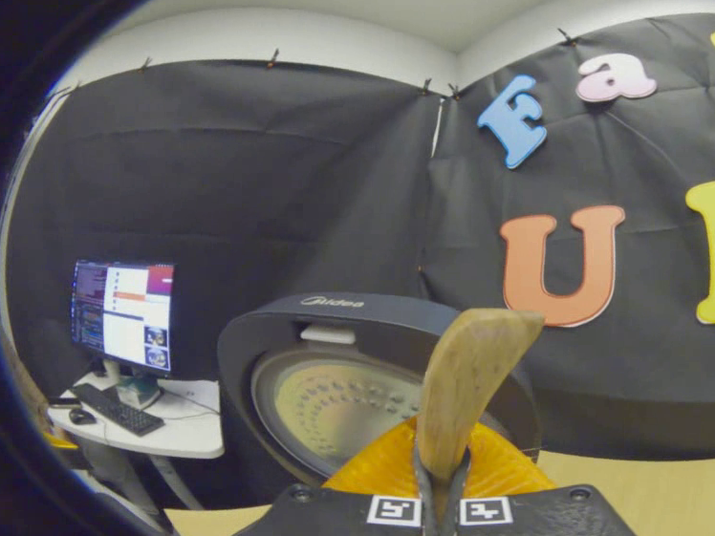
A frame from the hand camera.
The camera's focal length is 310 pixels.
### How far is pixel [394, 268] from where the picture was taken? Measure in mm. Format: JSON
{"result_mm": 1048}

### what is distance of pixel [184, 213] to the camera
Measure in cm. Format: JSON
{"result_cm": 106.5}

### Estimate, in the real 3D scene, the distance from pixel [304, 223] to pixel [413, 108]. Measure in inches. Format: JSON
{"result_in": 28.3}

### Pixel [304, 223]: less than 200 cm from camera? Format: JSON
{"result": true}

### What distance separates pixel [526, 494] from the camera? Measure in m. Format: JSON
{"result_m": 0.054}

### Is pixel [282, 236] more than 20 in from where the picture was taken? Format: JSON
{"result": true}

